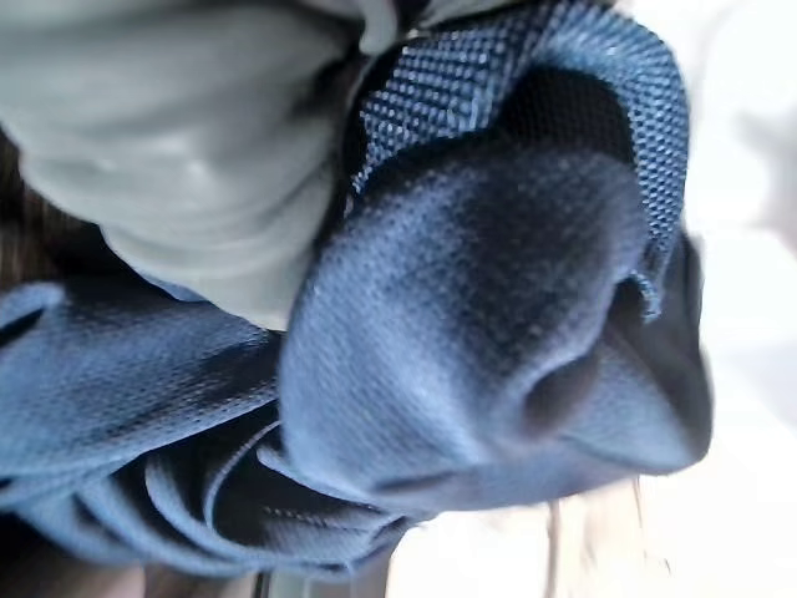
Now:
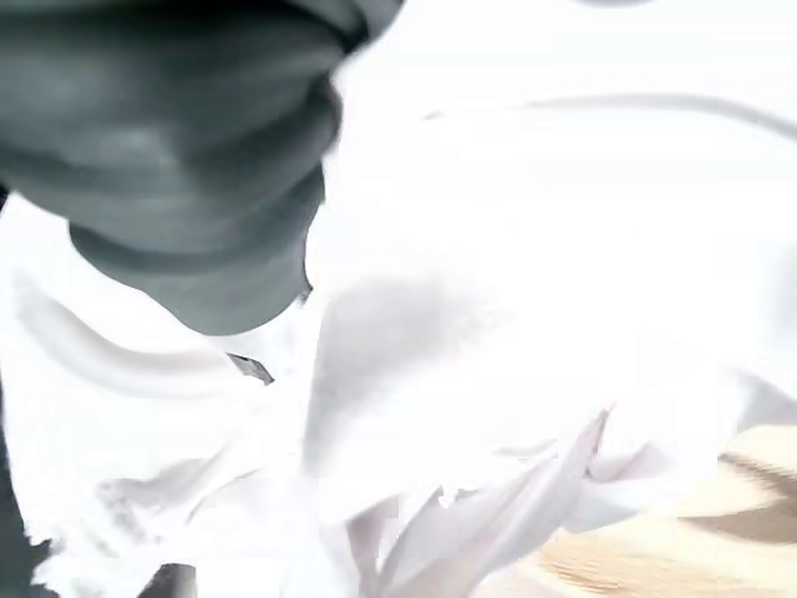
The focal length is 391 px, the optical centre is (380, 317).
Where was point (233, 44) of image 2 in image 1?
on the gripper
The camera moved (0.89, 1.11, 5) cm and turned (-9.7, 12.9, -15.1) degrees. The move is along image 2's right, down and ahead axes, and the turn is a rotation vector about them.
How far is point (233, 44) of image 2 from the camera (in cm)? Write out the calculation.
Match in image 1: it moves with the camera, so can't triangulate
Depth ≈ 5.0 cm
